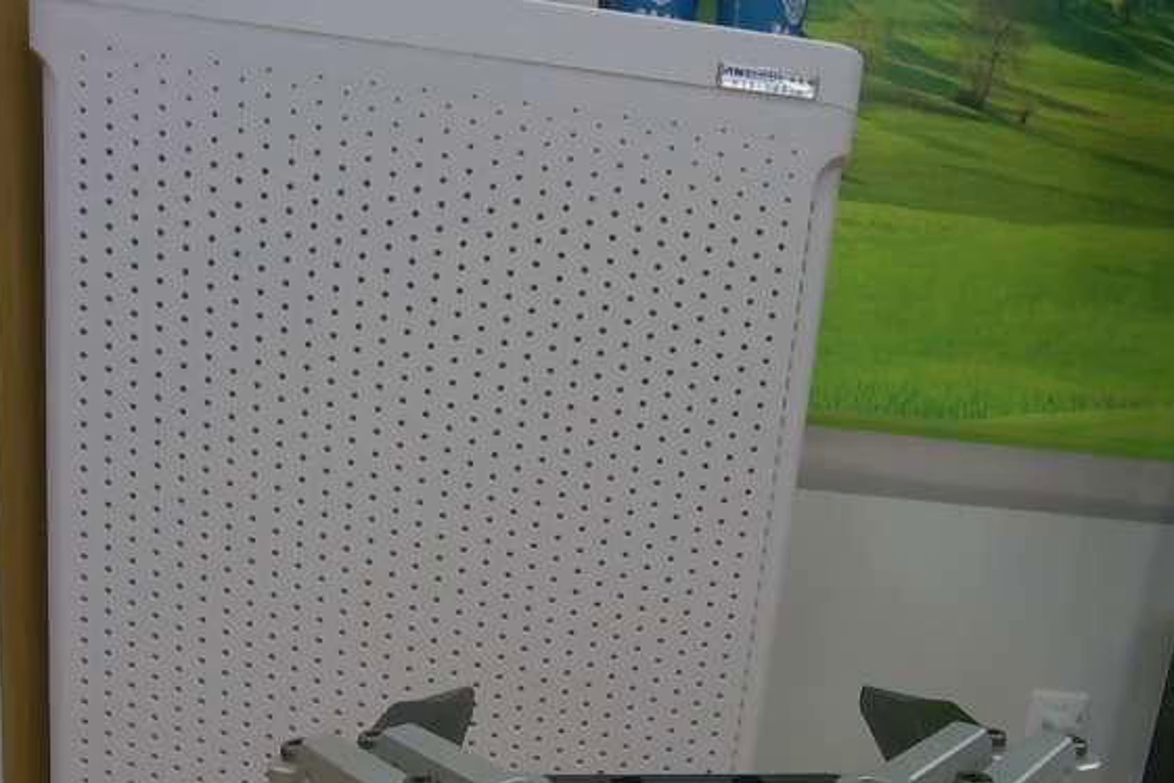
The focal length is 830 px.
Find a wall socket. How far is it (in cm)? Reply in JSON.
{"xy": [1053, 710], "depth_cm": 118.3}
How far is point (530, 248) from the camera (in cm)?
57.3
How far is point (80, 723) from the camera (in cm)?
62.3
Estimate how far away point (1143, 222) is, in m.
1.069
